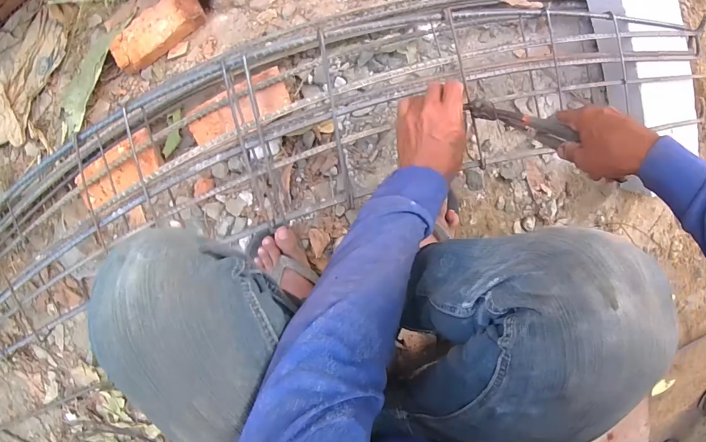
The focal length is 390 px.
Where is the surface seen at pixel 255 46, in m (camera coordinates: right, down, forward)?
(-0.159, -0.265, 0.534)

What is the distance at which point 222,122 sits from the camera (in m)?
0.554

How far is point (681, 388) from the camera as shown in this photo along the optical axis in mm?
709

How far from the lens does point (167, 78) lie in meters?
0.546

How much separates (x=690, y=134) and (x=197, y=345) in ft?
2.939

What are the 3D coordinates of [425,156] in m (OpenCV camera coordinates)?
(0.082, -0.076, 0.440)

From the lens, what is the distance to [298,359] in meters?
0.261

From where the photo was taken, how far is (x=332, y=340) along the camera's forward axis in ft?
0.907

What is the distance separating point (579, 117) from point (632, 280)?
232 mm

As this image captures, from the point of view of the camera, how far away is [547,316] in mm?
188

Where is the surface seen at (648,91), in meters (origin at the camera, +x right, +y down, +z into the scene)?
(0.521, -0.268, 0.530)

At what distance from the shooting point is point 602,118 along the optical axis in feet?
1.010

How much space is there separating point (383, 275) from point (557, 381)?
0.180 m

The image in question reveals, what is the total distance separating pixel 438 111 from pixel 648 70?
0.461m

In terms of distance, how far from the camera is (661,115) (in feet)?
1.778

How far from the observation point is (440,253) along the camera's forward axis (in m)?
0.440

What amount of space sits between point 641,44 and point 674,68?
0.113 metres
